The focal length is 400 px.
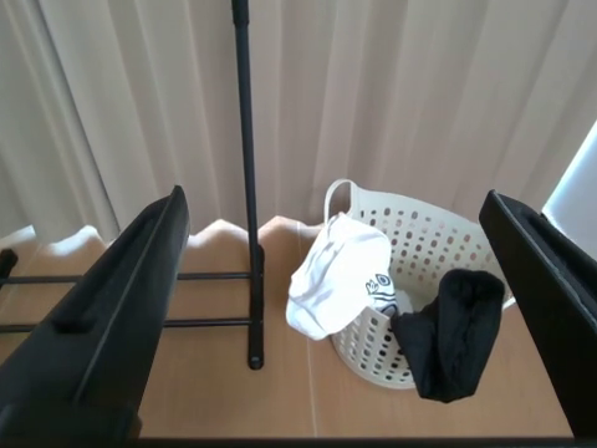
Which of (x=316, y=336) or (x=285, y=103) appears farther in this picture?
(x=285, y=103)

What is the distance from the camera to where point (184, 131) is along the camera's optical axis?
1.096 meters

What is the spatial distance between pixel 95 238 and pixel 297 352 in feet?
2.324

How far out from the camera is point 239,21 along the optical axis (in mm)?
650

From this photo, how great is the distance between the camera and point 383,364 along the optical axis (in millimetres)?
878

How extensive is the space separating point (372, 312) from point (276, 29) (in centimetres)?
67.3

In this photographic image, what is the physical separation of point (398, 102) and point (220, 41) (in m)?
0.494

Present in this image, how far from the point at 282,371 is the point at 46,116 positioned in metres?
0.842

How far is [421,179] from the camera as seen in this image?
1304mm

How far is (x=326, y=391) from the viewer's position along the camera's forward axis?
97.1 centimetres

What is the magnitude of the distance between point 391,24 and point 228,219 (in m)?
0.748

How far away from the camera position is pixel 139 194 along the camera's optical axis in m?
1.218

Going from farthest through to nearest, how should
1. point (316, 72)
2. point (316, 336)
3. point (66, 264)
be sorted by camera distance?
point (66, 264)
point (316, 72)
point (316, 336)

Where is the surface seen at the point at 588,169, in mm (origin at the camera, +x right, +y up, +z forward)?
(860, 160, 1159)

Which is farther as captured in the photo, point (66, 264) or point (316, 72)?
point (66, 264)

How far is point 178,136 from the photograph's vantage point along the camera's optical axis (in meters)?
1.092

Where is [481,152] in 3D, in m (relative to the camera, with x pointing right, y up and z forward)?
(0.576, 0.224, 1.242)

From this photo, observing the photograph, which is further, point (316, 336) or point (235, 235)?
point (235, 235)

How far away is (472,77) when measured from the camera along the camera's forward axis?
3.509 ft

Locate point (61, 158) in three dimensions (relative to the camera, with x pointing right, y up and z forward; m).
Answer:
(-0.604, 0.167, 1.034)

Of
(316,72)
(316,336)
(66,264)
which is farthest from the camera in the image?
(66,264)

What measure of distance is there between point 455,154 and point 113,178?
40.18 inches

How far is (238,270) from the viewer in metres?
1.250
